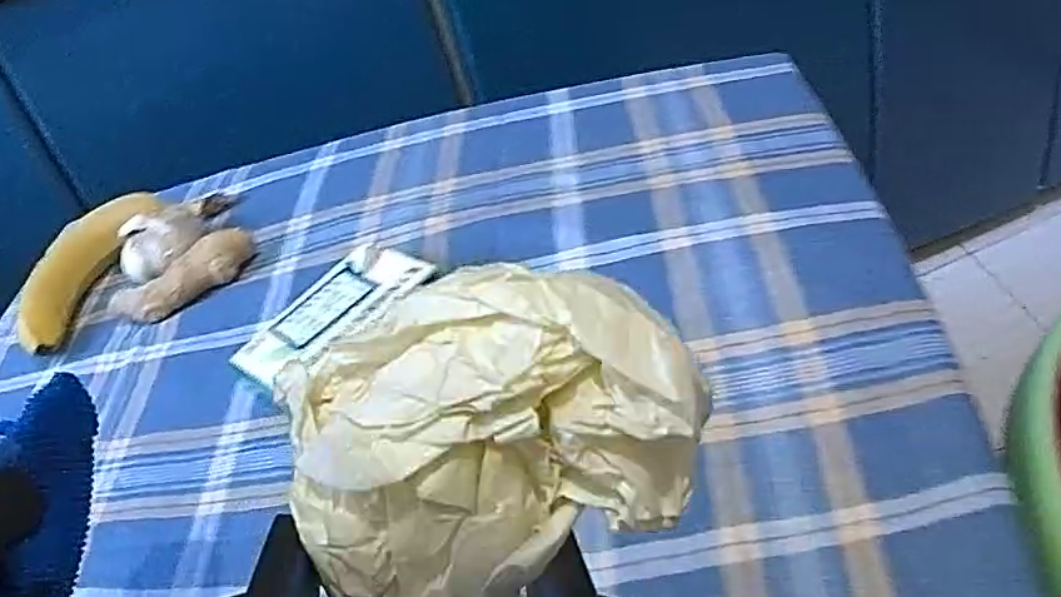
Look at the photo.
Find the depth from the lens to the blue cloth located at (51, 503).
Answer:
approximately 19.2 centimeters
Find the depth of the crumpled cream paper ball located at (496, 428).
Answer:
approximately 9.5 centimeters
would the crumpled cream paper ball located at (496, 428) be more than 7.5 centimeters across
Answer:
nope
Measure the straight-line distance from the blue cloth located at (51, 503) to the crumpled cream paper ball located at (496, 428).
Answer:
approximately 15.2 centimeters
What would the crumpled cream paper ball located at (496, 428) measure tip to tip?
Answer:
approximately 5.9 centimeters
